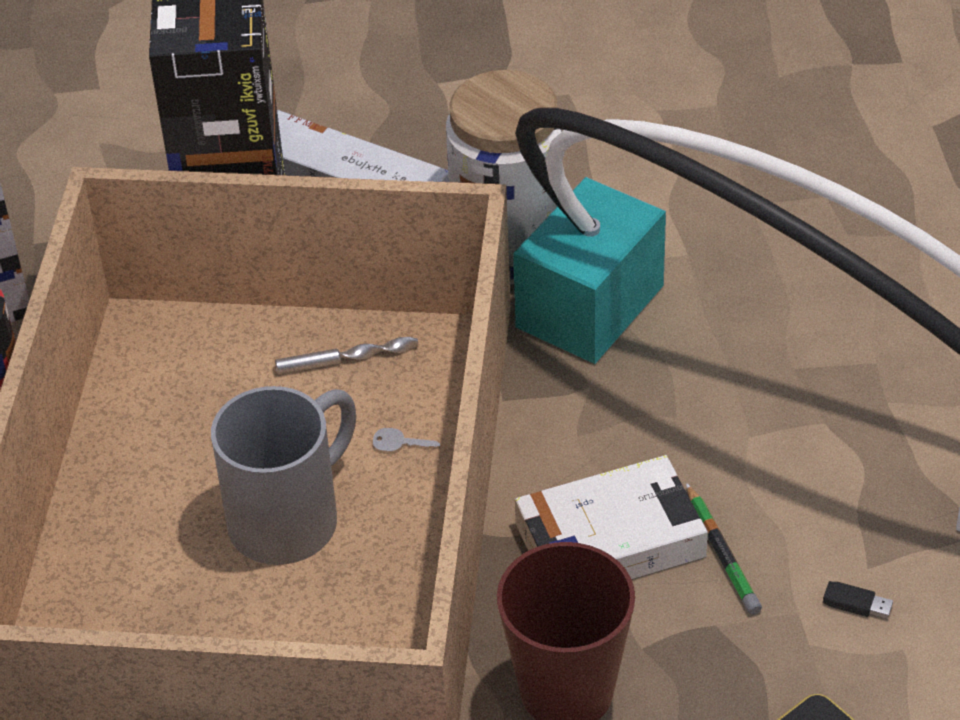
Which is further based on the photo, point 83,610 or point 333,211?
point 333,211

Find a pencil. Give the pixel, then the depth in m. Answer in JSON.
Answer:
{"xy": [725, 555], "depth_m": 1.506}

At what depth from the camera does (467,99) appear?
1.618 metres

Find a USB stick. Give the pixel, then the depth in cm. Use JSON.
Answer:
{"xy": [856, 600], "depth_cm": 147.8}

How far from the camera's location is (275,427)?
1528mm

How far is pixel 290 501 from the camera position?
1478 mm

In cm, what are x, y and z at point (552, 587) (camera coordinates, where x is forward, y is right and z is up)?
(142.5, 4.4, -13.8)

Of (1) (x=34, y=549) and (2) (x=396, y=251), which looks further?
(2) (x=396, y=251)

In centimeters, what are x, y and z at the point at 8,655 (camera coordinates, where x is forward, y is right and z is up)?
(135.2, -27.1, -17.0)

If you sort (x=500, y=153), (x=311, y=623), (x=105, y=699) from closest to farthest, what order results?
(x=105, y=699) < (x=311, y=623) < (x=500, y=153)

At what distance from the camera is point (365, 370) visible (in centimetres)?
163.7

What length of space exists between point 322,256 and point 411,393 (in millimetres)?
116

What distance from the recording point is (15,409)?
1473 mm

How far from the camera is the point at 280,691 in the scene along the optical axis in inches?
53.20

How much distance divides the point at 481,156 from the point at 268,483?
29.1 centimetres

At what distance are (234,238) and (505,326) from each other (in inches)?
7.82

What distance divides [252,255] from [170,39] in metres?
0.175

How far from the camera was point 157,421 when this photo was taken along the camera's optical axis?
1.610m

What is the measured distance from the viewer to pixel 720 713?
4.703ft
